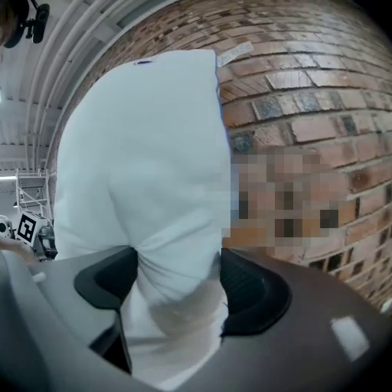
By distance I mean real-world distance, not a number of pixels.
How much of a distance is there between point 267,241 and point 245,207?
8.6cm

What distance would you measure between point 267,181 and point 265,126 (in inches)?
4.26

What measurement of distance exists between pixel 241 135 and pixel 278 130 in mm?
75

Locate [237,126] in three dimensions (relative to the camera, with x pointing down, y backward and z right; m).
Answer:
(-0.139, -0.209, 0.087)

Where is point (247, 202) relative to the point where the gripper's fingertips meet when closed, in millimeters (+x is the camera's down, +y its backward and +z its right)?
(-37, -116, 124)

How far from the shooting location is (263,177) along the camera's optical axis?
20.8 cm

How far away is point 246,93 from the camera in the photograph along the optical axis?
0.190m

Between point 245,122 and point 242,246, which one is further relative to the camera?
point 242,246

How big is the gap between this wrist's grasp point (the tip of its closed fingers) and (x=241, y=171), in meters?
0.186

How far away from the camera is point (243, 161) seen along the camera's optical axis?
0.709 ft

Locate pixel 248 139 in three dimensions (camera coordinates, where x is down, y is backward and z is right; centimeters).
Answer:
(-10.8, -20.6, 10.4)

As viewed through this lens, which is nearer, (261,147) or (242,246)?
(261,147)

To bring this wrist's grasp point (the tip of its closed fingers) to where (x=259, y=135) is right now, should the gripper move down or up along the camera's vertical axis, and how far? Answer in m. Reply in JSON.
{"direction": "up", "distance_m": 0.163}

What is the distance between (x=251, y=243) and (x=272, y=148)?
0.190m

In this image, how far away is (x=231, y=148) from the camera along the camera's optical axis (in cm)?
22.0

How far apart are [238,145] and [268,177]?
8.2 centimetres

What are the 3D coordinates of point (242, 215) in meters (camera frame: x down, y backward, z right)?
(0.039, -0.228, 0.093)

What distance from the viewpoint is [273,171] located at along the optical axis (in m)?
0.200

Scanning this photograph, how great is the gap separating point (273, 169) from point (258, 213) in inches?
3.49

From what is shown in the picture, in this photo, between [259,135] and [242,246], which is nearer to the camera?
[259,135]

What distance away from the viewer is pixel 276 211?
0.206 m

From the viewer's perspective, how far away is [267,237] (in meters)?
0.216

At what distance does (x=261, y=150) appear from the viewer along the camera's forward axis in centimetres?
20.2

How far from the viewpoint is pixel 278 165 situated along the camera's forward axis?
0.638ft
